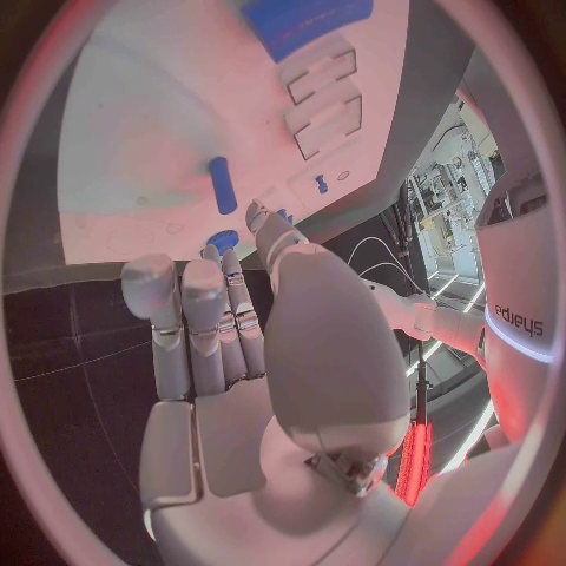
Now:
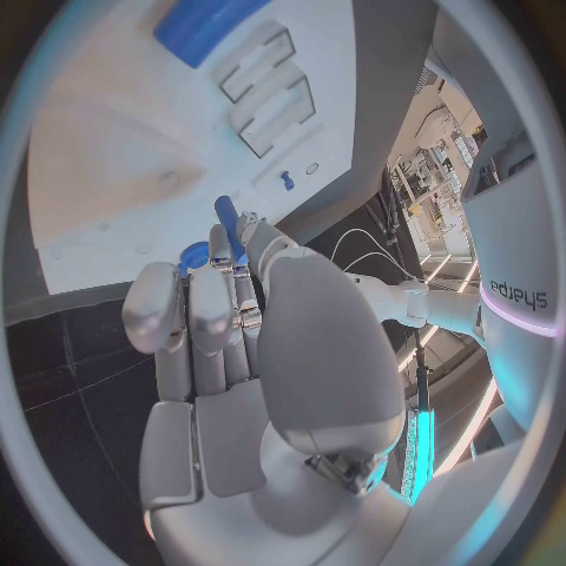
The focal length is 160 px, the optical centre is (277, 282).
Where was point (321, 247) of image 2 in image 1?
[338, 249]
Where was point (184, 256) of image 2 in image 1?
[210, 242]
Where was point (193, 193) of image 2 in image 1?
[234, 182]
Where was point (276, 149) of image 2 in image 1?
[319, 154]
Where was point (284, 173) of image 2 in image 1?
[319, 177]
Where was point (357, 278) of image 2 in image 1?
[372, 286]
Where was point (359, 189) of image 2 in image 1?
[378, 199]
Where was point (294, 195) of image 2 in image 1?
[323, 197]
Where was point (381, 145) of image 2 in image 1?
[405, 161]
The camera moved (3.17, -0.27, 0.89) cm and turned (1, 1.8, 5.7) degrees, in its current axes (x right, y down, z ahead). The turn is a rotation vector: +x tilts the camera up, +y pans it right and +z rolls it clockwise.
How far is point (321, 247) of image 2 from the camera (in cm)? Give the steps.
Same point in image 1: (338, 249)
Lens distortion: small
Corrected for the turn = (338, 249) rotated by (-1, -1.8, -5.7) degrees = (329, 247)
Parallax in x = 329 - 321 = 8 px, too small to triangulate
Estimated depth: about 73.4 cm
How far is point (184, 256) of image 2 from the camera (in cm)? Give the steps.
Same point in image 1: (210, 242)
Lens distortion: too large to triangulate
Estimated depth: about 24.7 cm
